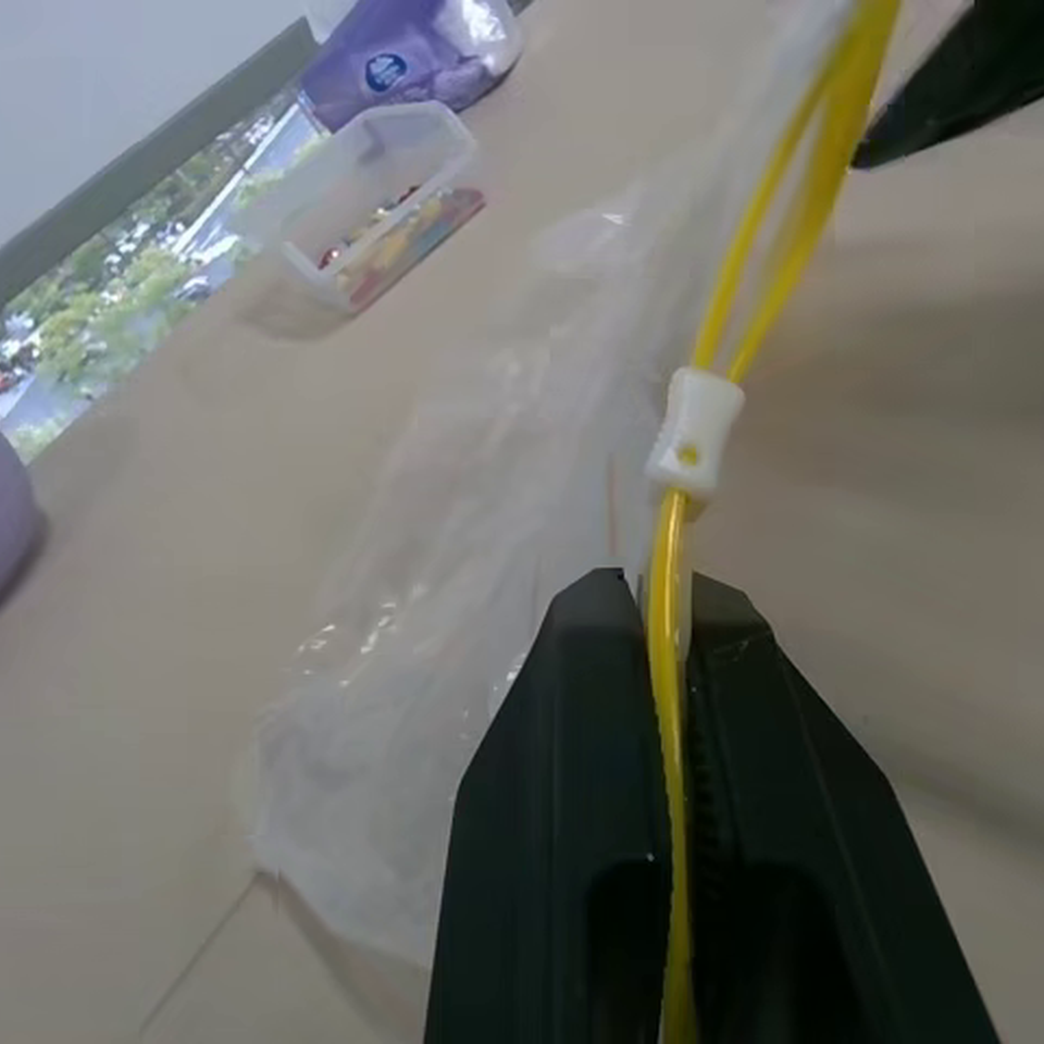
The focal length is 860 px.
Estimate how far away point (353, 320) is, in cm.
34.6
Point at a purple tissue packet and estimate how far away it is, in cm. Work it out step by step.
Location: (418, 66)
Opposite edges: (304, 72), (519, 37)
Size in the image = √((519 - 304)² + (72 - 37)²) = 218 px
True size ≈ 10.3 cm
Distance = focal length × true size / size in the image = 860 × 10.3 / 218 = 40.6 cm
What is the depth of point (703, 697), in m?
0.069
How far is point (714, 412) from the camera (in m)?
0.085
